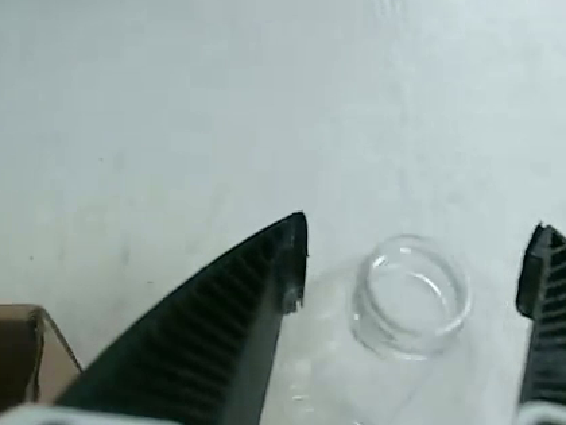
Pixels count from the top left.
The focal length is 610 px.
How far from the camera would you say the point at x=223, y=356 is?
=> Approx. 10.0cm.
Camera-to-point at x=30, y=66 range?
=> Approx. 28.0cm.
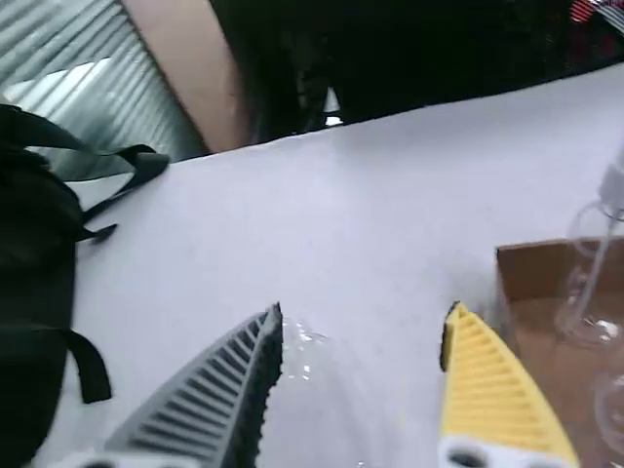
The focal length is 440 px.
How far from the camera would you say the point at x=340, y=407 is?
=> Approx. 28.7cm.
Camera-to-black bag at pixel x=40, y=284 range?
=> Approx. 43.8cm.
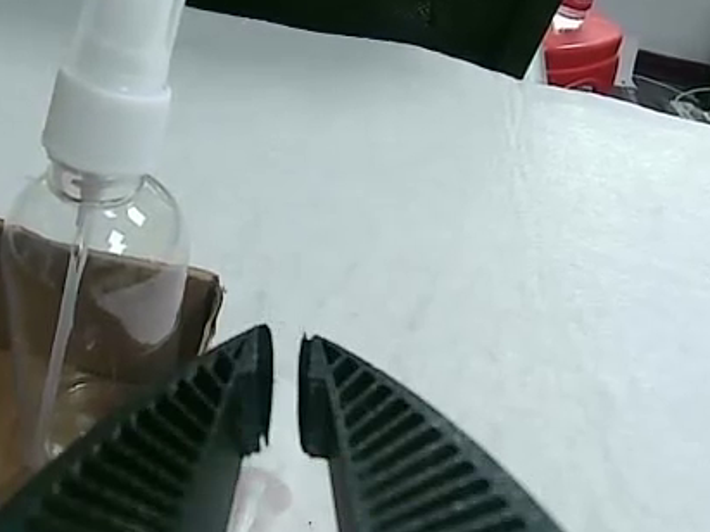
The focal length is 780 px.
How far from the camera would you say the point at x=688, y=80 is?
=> Approx. 204.4cm.
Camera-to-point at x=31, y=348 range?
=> Approx. 17.6cm.
